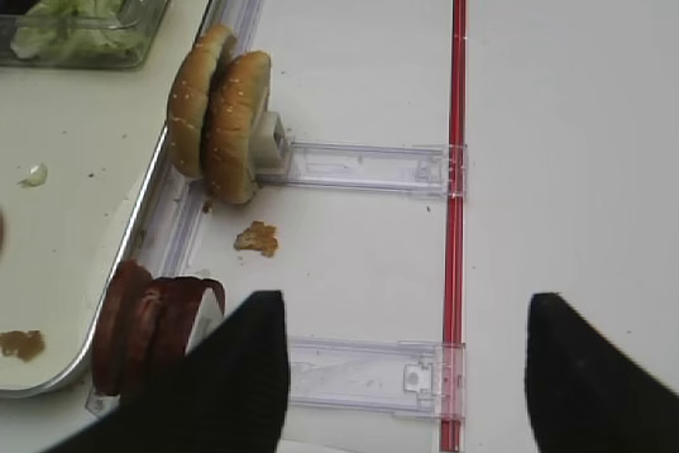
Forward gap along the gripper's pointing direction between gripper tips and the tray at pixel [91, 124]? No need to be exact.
30 centimeters.
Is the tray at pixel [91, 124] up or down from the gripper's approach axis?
Down.
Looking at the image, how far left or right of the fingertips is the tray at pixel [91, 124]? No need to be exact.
Left: 21 centimeters.
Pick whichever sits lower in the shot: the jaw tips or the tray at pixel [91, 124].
The jaw tips.
